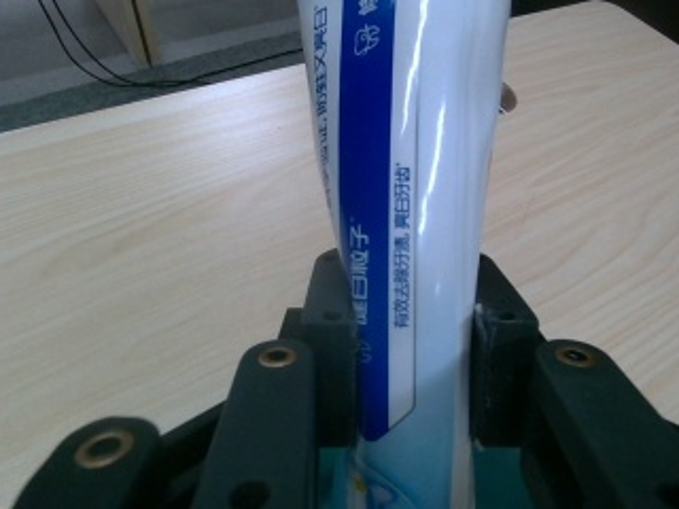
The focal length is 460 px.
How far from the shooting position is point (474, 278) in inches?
3.28

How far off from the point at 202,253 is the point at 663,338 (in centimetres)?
25.7

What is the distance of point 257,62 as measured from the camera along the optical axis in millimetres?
1429

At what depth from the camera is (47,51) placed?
4.328ft

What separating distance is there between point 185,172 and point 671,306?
0.30 meters

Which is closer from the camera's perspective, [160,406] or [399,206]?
[399,206]

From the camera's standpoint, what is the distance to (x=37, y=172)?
10.57 inches

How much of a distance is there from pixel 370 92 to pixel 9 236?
245 mm

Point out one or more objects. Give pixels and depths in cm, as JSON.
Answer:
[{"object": "tube", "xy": [416, 213], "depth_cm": 7.7}]

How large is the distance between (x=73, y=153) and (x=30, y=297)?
0.321 ft

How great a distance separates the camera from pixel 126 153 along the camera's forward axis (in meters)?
0.28

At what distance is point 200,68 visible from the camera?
1.37m

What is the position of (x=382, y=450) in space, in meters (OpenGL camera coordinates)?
(0.008, -0.036, -0.083)

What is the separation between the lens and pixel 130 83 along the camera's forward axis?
1293 mm

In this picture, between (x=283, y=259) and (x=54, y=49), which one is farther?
(x=54, y=49)

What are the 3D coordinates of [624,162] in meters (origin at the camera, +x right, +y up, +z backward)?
(0.211, 0.068, -0.330)

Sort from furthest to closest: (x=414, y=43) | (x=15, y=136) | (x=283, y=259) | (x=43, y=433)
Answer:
(x=15, y=136) → (x=283, y=259) → (x=43, y=433) → (x=414, y=43)

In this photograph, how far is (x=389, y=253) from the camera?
78mm
